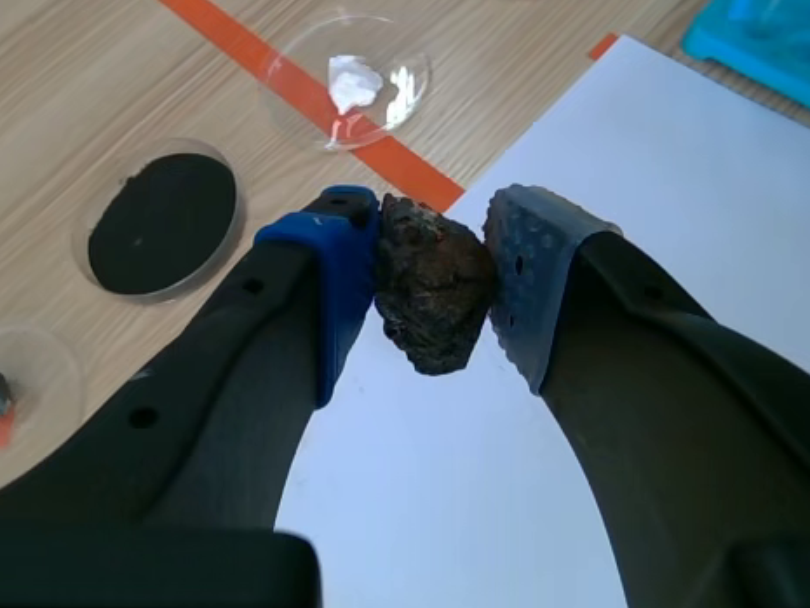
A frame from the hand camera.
1. In the real world, how wide is the dark mineral at x=438, y=276?
0.9 inches
2. The dark mineral at x=438, y=276 and the white paper at x=438, y=492: distance?
6.2 inches
3. Could you estimate how far the white paper at x=438, y=492 is from the camera?
10.2 inches
4. Quick one: depth of the dark mineral at x=438, y=276?
5.2 inches
5. What is the longest measurement of the dark mineral at x=438, y=276?
1.3 inches
